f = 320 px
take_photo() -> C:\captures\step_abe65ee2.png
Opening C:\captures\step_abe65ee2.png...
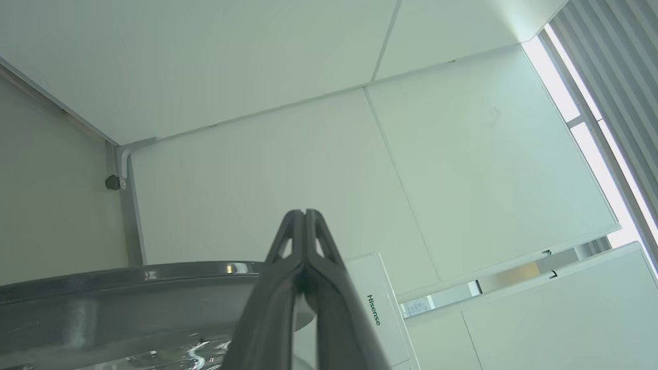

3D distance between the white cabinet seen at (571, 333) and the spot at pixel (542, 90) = 0.94m
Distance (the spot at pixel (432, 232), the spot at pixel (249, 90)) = 0.85m
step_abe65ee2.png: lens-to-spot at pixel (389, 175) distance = 1.26m
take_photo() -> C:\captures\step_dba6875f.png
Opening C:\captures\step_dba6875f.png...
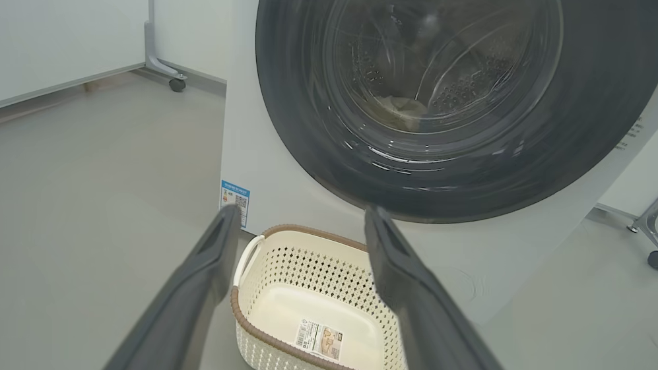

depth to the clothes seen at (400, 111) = 0.50m
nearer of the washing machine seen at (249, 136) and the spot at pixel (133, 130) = The washing machine seen at (249, 136)
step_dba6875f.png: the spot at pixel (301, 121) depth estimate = 0.49m
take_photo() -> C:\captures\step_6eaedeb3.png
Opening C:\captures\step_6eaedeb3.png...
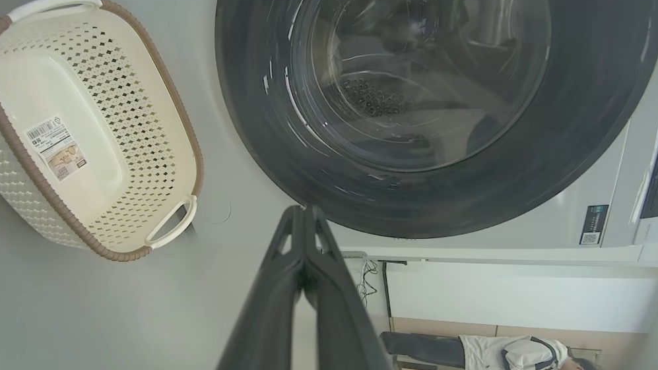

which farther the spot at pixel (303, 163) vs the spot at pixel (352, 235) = The spot at pixel (352, 235)
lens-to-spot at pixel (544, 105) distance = 0.38m
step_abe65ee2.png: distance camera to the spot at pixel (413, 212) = 1.24m
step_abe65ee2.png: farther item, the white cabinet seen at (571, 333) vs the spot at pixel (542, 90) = The spot at pixel (542, 90)
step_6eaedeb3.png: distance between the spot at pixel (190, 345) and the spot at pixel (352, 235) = 0.41m
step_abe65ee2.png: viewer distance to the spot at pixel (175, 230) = 1.15m
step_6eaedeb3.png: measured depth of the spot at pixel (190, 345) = 0.64m
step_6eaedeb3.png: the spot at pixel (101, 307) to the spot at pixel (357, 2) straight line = 0.56m
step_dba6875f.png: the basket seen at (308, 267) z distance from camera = 0.61m
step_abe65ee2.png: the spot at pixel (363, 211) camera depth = 1.22m
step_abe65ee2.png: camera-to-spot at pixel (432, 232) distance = 1.23m
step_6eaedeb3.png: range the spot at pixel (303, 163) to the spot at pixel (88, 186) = 0.31m
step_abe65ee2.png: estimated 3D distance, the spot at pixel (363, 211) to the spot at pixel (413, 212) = 0.19m
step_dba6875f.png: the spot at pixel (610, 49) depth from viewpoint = 0.35m
